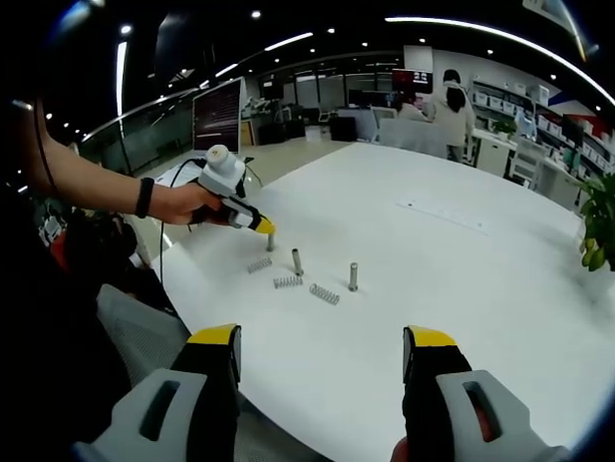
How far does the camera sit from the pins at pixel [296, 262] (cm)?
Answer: 37 cm
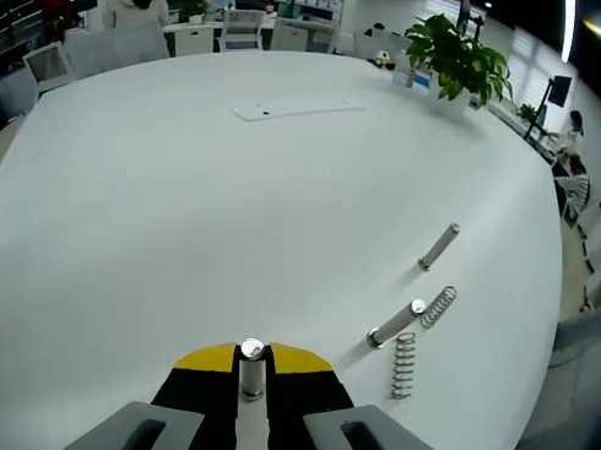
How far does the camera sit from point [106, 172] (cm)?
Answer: 25 cm
